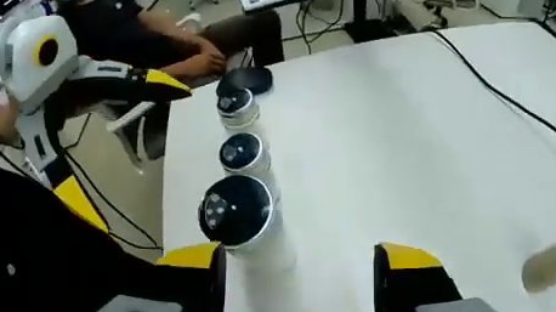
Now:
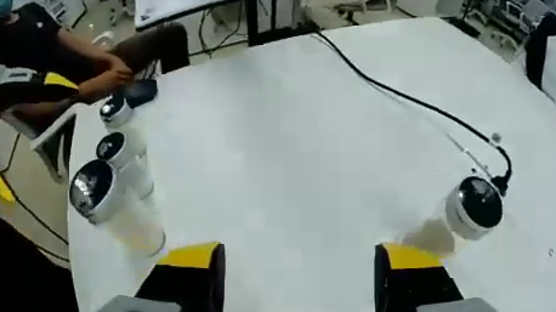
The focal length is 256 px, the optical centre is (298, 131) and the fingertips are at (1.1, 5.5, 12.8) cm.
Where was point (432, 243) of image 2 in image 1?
[547, 268]
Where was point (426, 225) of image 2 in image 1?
[547, 251]
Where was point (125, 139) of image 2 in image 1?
[260, 142]
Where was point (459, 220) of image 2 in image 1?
out of view
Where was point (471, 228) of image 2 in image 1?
out of view
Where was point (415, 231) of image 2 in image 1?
[537, 256]
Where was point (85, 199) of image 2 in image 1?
[217, 218]
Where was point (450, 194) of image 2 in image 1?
out of view
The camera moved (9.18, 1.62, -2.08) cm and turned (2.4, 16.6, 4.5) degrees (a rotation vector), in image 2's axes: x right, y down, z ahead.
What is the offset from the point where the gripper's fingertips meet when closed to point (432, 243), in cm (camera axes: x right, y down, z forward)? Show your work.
In image 1: (547, 268)
Lens distortion: too large to triangulate
Depth by eye ≈ 21.8 cm
Right of the camera ≈ 13.7 cm
Down from the camera ≈ 11.4 cm
From the fingertips = (right, down, depth) - fingertips = (13.7, 11.4, 21.8) - (1.1, 5.5, 12.8) = (12.6, 5.9, 9.0) cm
Between the fingers? no
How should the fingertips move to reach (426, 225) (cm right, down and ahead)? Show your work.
In image 1: (547, 251)
Lens distortion: too large to triangulate
Depth by eye ≈ 23.6 cm
Right of the camera ≈ 13.7 cm
Down from the camera ≈ 10.0 cm
From the fingertips = (right, down, depth) - fingertips = (13.7, 10.0, 23.6) - (1.1, 5.5, 12.8) = (12.6, 4.5, 10.8) cm
Between the fingers? no
